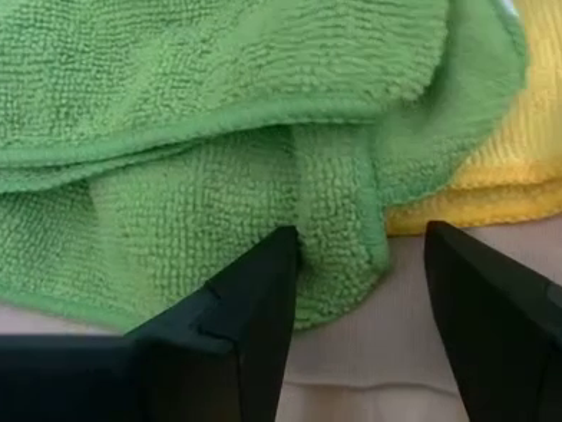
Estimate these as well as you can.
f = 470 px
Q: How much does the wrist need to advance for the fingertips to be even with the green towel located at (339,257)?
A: 0.7 cm.
